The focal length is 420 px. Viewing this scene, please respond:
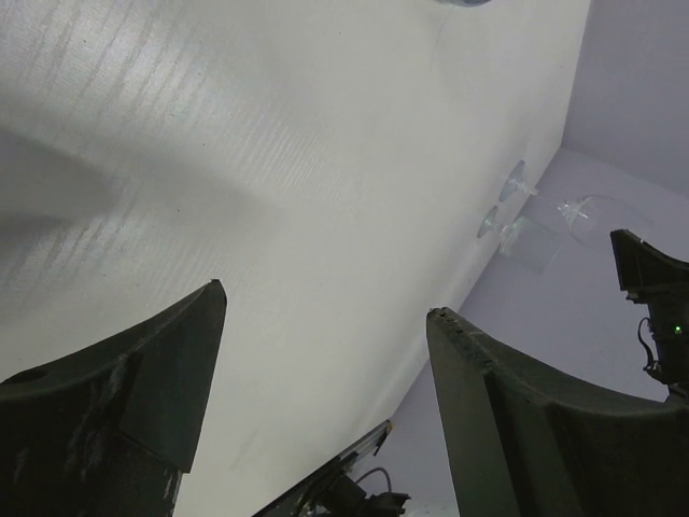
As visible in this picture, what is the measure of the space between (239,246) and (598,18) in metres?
0.572

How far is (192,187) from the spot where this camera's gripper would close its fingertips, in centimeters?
7.3

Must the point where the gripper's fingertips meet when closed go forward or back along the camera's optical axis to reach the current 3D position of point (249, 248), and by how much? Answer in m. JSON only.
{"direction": "forward", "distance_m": 0.062}

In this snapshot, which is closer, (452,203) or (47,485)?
(47,485)

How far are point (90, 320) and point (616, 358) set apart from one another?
946mm

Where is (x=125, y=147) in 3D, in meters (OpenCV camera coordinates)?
(-0.070, -0.037, 0.133)

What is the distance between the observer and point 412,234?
1.333ft

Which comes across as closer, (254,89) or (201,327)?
(201,327)

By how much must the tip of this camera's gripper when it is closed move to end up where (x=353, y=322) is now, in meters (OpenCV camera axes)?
(0.012, 0.037, 0.252)

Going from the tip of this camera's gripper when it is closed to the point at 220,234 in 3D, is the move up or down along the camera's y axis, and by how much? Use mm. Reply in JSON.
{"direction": "up", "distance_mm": 32}

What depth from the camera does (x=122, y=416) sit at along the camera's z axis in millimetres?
73

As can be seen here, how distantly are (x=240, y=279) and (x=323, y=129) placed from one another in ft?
0.286

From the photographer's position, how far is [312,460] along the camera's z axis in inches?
22.05

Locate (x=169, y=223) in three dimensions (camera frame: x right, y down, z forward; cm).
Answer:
(-6.9, -1.6, 16.2)

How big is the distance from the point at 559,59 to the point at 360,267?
0.397m

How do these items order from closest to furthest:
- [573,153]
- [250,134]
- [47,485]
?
[47,485] < [250,134] < [573,153]

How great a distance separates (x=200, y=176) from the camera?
6.41 inches

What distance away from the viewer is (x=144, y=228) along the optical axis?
0.155 metres

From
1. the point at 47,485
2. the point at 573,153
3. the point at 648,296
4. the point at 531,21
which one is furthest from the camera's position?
the point at 573,153

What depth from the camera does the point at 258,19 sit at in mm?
147

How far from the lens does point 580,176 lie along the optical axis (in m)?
0.902

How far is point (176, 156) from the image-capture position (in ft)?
0.490

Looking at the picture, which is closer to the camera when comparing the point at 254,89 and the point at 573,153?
the point at 254,89

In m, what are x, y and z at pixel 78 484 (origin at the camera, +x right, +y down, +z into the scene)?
(-0.041, 0.034, 0.063)

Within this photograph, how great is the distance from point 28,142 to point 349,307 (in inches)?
11.09

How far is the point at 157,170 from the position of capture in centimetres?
14.6

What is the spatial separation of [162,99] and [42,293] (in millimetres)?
74
